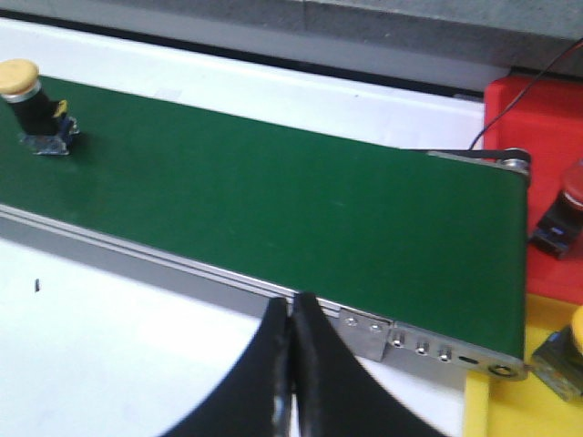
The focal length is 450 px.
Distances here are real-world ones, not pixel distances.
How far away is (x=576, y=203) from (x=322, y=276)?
194 millimetres

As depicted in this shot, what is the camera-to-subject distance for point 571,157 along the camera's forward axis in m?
0.441

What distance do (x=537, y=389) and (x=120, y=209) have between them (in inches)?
12.80

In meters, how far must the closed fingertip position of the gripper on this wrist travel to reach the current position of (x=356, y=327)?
0.191

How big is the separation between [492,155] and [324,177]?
136 millimetres

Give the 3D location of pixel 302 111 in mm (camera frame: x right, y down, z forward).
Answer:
(16, -109, 504)

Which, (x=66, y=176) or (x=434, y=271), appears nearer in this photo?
(x=434, y=271)

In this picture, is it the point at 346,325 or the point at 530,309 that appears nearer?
the point at 346,325

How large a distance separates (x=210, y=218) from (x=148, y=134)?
11.1cm

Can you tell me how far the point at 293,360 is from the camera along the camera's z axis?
0.090m

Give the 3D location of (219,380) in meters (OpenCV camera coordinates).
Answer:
(-0.051, 0.126, 0.331)

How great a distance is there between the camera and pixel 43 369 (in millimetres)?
341

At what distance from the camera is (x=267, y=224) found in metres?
0.327

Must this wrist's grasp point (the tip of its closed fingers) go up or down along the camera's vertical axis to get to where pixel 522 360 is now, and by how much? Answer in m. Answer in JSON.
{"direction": "down", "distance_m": 0.057}

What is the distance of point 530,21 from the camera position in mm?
424

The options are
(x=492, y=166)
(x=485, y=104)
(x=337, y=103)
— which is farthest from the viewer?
(x=337, y=103)

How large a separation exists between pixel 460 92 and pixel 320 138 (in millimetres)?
225

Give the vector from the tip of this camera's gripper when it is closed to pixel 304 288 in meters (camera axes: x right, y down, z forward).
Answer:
(0.008, 0.021, 0.179)

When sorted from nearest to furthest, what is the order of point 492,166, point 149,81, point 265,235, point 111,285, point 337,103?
point 265,235
point 492,166
point 111,285
point 337,103
point 149,81

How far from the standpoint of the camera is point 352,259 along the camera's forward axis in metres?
0.307

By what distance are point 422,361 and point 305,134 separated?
20.1 cm

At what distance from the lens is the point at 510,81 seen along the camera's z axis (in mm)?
465

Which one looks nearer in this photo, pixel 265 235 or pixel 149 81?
pixel 265 235

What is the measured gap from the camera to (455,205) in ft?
1.084

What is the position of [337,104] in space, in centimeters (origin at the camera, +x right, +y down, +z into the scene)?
(5.5, -11.8, 50.9)

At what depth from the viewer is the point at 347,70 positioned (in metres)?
0.536

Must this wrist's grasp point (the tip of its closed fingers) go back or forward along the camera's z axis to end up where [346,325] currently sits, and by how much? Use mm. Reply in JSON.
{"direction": "forward", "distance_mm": 183}
